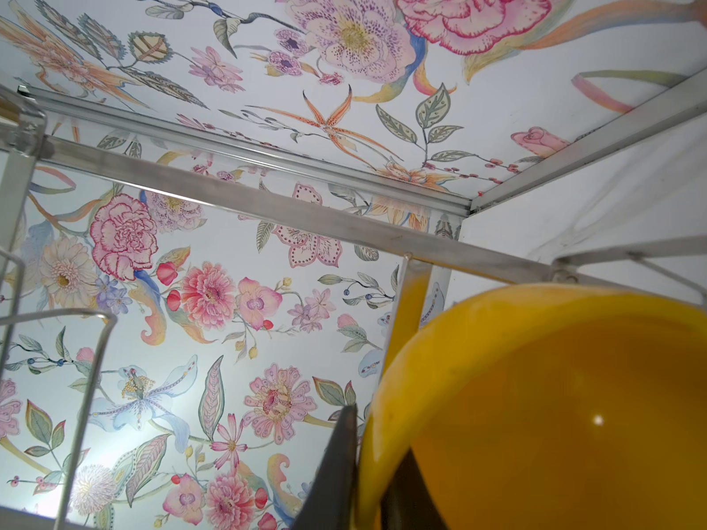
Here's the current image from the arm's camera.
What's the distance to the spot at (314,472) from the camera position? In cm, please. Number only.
64.3
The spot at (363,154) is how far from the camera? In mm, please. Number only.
517
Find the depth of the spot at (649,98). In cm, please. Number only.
22.0
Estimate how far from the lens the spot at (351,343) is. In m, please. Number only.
0.639
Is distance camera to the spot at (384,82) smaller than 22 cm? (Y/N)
N
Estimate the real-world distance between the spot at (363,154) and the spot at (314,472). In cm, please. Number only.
61.1
